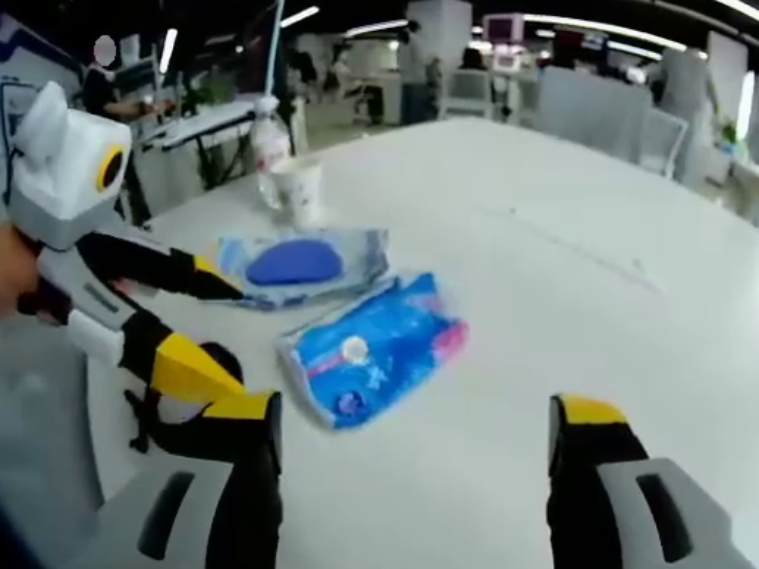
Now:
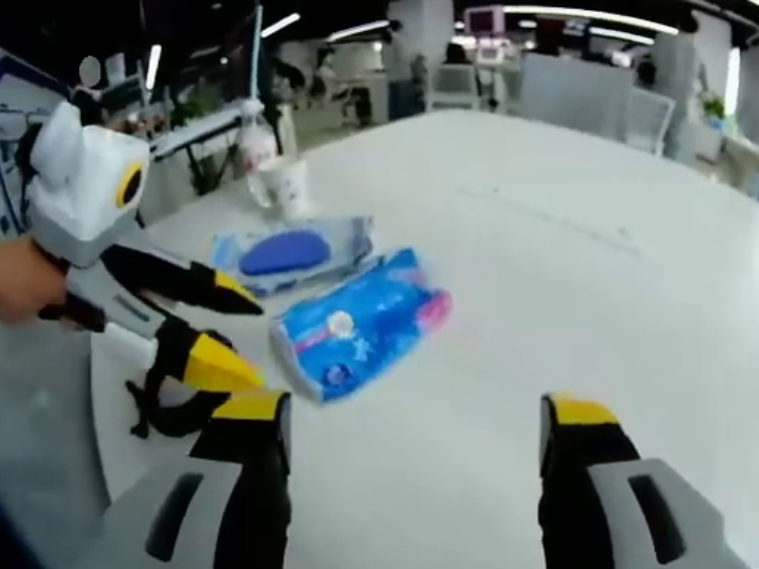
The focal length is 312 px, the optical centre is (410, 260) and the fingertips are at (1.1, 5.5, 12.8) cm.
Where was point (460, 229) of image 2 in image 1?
[477, 250]
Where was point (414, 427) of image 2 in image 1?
[428, 460]
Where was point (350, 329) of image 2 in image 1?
[364, 355]
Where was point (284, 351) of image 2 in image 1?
[295, 376]
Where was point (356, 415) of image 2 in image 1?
[369, 444]
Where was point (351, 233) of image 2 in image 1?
[365, 248]
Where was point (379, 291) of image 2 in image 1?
[395, 316]
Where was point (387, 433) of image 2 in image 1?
[399, 465]
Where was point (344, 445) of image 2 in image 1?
[355, 474]
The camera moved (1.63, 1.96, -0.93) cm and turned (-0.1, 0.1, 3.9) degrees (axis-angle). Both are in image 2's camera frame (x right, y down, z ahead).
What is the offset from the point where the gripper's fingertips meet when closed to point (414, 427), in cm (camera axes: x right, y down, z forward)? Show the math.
In image 1: (428, 460)
Lens distortion: too large to triangulate
Estimated depth ≈ 18.2 cm
Right of the camera ≈ 0.3 cm
Down from the camera ≈ 10.9 cm
Offset = (right, down, depth) - fingertips = (0.3, 10.9, 18.2) - (1.1, 5.5, 12.8) = (-0.8, 5.4, 5.4) cm
Between the fingers? no
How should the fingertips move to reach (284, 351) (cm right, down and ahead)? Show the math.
In image 1: (295, 376)
Lens distortion: too large to triangulate
Estimated depth ≈ 22.1 cm
Right of the camera ≈ -9.8 cm
Down from the camera ≈ 7.1 cm
Offset = (right, down, depth) - fingertips = (-9.8, 7.1, 22.1) - (1.1, 5.5, 12.8) = (-10.9, 1.6, 9.3) cm
Between the fingers? no
